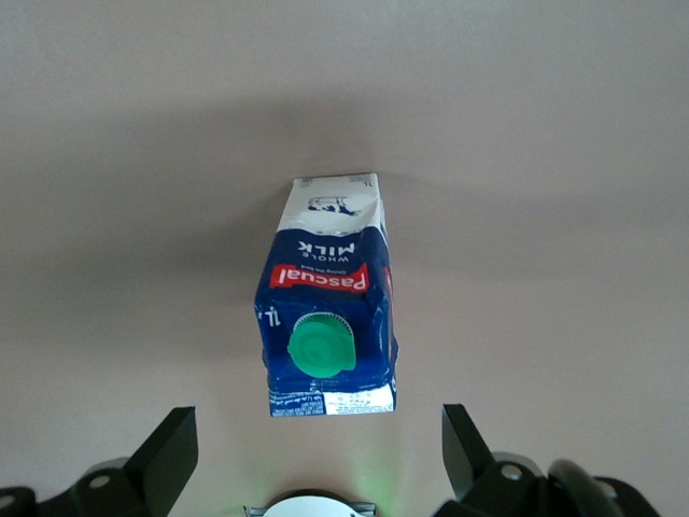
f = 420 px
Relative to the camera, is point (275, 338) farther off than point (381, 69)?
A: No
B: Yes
A
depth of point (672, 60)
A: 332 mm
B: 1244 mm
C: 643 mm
A
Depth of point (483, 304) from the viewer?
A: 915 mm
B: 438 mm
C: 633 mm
B
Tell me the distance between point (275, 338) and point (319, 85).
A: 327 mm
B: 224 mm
B
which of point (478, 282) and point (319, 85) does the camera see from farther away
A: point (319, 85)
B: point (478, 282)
B
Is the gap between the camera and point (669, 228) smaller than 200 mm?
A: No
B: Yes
A
